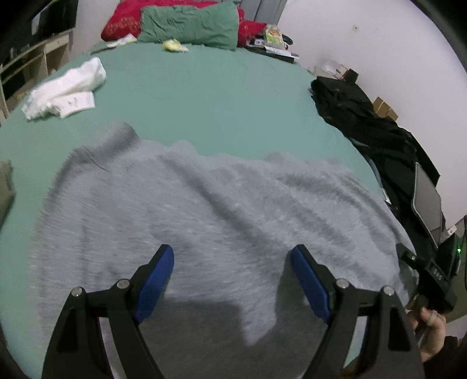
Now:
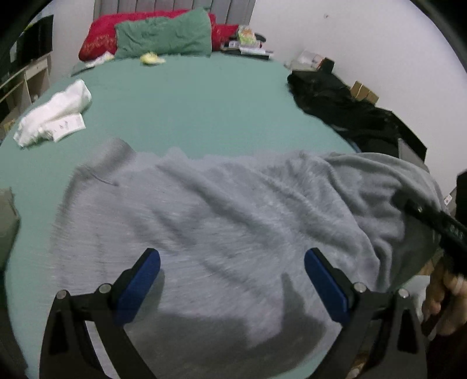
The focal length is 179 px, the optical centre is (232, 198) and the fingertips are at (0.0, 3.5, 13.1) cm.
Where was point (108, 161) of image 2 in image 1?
[109, 146]
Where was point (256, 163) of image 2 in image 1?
[272, 169]
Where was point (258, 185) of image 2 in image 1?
[271, 194]
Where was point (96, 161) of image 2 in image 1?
[96, 144]
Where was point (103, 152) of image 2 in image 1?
[105, 135]
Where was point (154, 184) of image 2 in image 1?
[154, 176]
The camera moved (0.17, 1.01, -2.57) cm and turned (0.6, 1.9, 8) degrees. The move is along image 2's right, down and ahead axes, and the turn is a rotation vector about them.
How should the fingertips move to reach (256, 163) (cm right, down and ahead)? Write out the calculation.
In image 1: (272, 169)
Lens distortion: small
With the camera's turn undone = (272, 169) rotated by (-0.6, -1.9, -8) degrees = (262, 166)
Disparity in x = 262 - 256 = 6 px, too small to triangulate
Estimated depth ≈ 26.7 cm
Right of the camera = (x - centre x) · depth / focal length = (256 - 232) · 26.7 / 179 = 3.6 cm
Down from the camera = (y - centre y) · depth / focal length = (163 - 198) · 26.7 / 179 = -5.2 cm
Offset = (right, down, depth) - fingertips = (3.6, -5.2, 26.7) - (0.0, 3.5, 13.1) = (3.6, -8.7, 13.6) cm
Would closing now pinch that exact spot? no
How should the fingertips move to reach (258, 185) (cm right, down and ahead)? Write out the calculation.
In image 1: (271, 194)
Lens distortion: small
With the camera's turn undone = (271, 194) rotated by (-0.6, -1.9, -8) degrees = (264, 191)
Disparity in x = 264 - 258 = 6 px, too small to triangulate
Estimated depth ≈ 23.6 cm
Right of the camera = (x - centre x) · depth / focal length = (258 - 232) · 23.6 / 179 = 3.4 cm
Down from the camera = (y - centre y) · depth / focal length = (185 - 198) · 23.6 / 179 = -1.7 cm
Offset = (right, down, depth) - fingertips = (3.4, -1.7, 23.6) - (0.0, 3.5, 13.1) = (3.4, -5.2, 10.5) cm
Would closing now pinch that exact spot? no
